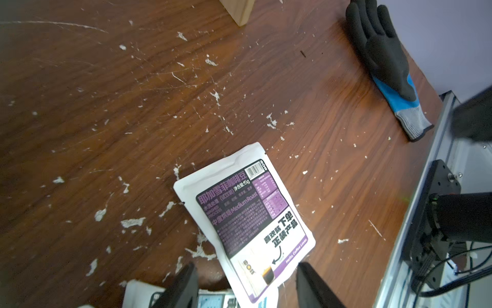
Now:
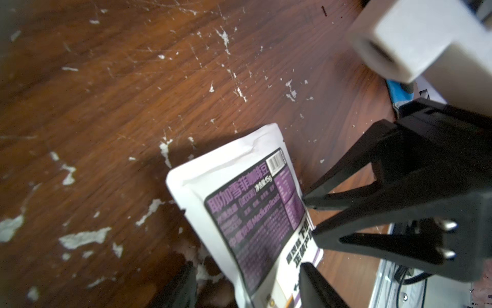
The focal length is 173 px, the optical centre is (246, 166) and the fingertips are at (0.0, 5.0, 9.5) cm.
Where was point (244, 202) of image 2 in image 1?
[224, 198]
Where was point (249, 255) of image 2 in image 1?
[227, 231]
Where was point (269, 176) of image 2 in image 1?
[248, 180]
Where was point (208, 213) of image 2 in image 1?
[198, 204]
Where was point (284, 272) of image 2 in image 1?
[262, 248]
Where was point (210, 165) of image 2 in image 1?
[201, 176]
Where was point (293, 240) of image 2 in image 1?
[272, 226]
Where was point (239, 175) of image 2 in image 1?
[221, 181]
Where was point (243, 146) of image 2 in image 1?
[227, 162]
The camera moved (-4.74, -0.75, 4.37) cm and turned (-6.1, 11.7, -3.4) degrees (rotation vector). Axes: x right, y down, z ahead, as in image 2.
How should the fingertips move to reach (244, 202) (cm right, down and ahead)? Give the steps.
Same point in image 1: (224, 198)
Lens distortion: small
Corrected for the turn = (224, 198) rotated by (6.1, -11.7, 3.4) degrees = (186, 178)
Disparity in x = 186 - 244 = -58 px
Pixels from centre = 186 - 246 = -60 px
Depth = (focal length × move right - pixels from centre × move ahead) / disparity = (173 × (-4.74) - (-60) × 4.37) / (-58) = (-820.02 - (-262.2)) / (-58) = -557.82 / (-58) = 9.6 cm
Right of the camera = (x - centre x) × depth / focal length = (244 - 246) × 9.6 / 173 = -0.1 cm
Down from the camera = (y - centre y) × depth / focal length = (202 - 166) × 9.6 / 173 = 2.0 cm
Offset = (right, down, depth) - fingertips = (-0.1, 2.0, 9.6) - (0.0, 5.0, 9.5) = (-0.1, -3.0, 0.1) cm
Would the fingertips close on that exact spot? no
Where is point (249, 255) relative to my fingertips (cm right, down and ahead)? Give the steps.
Same point in image 1: (227, 231)
Lens distortion: small
Corrected for the turn = (227, 231) rotated by (6.1, -11.7, 3.4) degrees = (188, 211)
Disparity in x = 188 - 249 = -61 px
Pixels from centre = 188 - 246 = -58 px
Depth = (focal length × move right - pixels from centre × move ahead) / disparity = (173 × (-4.74) - (-58) × 4.37) / (-61) = (-820.02 - (-253.46)) / (-61) = -566.56 / (-61) = 9.3 cm
Right of the camera ≈ 0.2 cm
Down from the camera ≈ 4.4 cm
Offset = (right, down, depth) - fingertips = (0.2, 4.4, 9.3) - (0.0, 5.0, 9.5) = (0.2, -0.6, -0.2) cm
Would the fingertips close on that exact spot? yes
